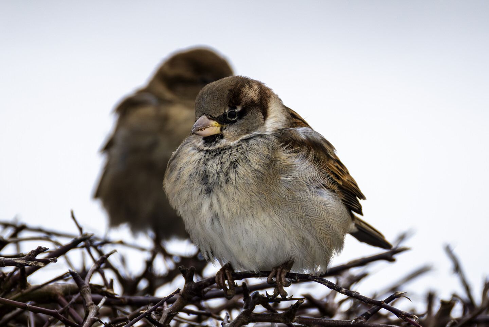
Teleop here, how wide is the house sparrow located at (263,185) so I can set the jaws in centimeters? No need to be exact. About 8 cm
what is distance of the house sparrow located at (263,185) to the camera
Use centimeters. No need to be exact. About 35 cm
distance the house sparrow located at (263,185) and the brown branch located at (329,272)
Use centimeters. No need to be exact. About 5 cm
